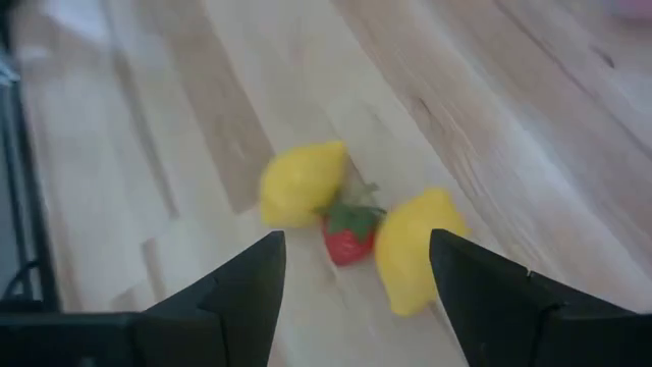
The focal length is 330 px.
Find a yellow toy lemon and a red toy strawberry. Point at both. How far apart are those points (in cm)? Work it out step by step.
Yellow toy lemon: pixel (429, 213), depth ≈ 15.1 cm
Red toy strawberry: pixel (349, 220), depth ≈ 17.1 cm
Difference in the image plane ≈ 3.5 cm
Depth difference = 17.1 - 15.1 = 2.0 cm
Distance = √(difference in the image plane² + depth difference²) = √(3.5² + 2.0²) = 4.0 cm
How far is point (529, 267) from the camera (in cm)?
16.3
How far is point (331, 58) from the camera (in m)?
0.226
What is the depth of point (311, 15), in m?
0.239
